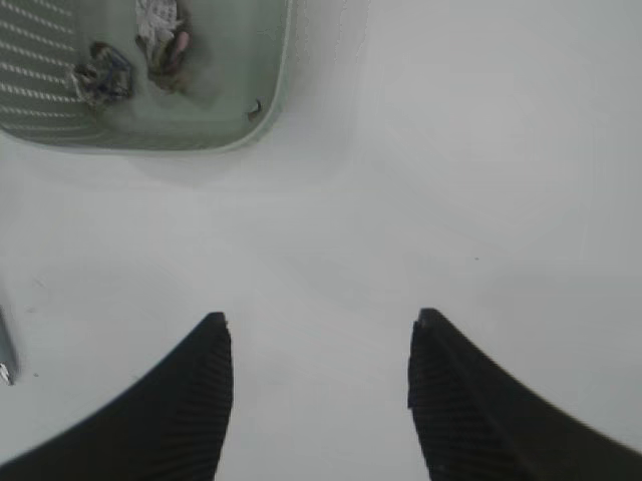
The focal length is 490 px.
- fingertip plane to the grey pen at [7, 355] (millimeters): 168
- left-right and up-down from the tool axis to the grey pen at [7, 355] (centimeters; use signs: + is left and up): 20.3, -14.3
